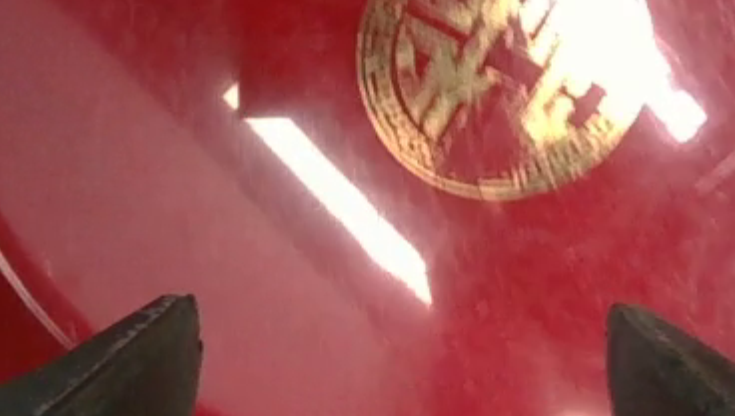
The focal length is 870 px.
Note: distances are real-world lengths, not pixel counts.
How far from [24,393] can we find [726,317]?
0.638 ft

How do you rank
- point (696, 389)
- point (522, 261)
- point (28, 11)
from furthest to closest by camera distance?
point (522, 261)
point (28, 11)
point (696, 389)

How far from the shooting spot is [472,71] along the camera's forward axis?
0.21m

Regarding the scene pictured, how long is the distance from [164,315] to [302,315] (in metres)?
0.10

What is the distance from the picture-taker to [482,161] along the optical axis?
217 mm

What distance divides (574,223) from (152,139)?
0.11 m

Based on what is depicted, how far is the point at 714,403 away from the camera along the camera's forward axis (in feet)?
0.32

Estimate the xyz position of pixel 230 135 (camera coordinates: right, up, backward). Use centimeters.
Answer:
(-3.3, 1.8, -21.7)

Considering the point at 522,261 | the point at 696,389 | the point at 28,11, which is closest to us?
the point at 696,389

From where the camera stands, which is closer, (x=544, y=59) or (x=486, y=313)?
(x=544, y=59)

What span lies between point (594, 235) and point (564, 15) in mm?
59

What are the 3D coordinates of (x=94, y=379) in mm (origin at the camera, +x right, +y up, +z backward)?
(-33, -21, -107)

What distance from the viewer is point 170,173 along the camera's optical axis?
0.725ft

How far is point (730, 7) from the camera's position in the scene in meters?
0.20

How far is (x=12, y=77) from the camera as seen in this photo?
209mm

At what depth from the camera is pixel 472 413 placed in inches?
9.89

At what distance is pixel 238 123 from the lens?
215 millimetres

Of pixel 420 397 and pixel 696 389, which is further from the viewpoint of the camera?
pixel 420 397

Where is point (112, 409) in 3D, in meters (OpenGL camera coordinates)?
(-0.032, -0.025, -0.111)

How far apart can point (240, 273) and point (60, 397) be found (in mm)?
134

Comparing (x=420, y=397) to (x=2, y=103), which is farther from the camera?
(x=420, y=397)

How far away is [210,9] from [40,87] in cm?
4.6

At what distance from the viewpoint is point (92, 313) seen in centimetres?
23.8
